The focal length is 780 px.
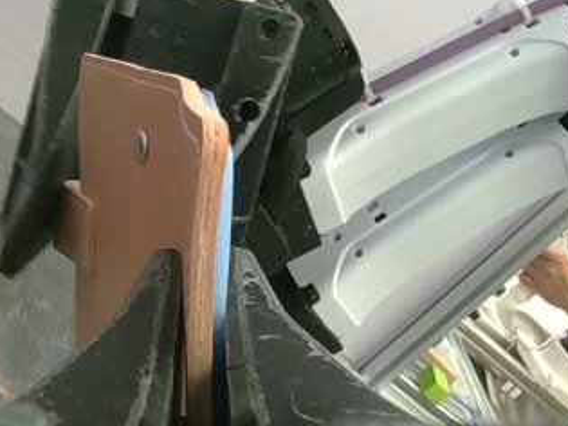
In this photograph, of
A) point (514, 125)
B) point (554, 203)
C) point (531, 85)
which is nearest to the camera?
point (531, 85)

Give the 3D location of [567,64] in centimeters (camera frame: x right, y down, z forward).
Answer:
(15.3, -8.2, 43.5)

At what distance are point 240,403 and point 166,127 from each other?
0.072 metres

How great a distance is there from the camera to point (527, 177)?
0.488 m

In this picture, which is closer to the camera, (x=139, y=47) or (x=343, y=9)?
(x=139, y=47)

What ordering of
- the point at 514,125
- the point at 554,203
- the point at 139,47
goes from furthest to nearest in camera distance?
1. the point at 554,203
2. the point at 514,125
3. the point at 139,47

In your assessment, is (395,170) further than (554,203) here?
No

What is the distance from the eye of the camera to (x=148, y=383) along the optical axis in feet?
0.281

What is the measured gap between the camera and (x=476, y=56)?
16.89 inches

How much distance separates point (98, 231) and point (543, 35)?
313 mm

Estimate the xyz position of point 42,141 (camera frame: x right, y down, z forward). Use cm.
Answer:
(-7.9, -2.3, 24.7)

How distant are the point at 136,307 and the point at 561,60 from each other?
1.235 ft

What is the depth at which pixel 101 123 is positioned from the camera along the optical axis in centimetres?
19.1

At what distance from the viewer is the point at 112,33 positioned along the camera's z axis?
271 millimetres

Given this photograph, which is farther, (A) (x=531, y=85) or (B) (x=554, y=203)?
(B) (x=554, y=203)

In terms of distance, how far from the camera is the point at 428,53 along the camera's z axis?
0.438 meters

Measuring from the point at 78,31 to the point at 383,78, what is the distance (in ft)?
0.691

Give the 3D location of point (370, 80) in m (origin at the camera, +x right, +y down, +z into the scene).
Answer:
(0.048, -0.075, 0.442)

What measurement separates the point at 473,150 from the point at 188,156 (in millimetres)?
380

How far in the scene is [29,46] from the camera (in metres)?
0.742

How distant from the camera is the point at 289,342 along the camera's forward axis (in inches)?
3.92

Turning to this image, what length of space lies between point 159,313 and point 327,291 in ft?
1.252

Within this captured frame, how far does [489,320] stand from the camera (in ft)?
4.768
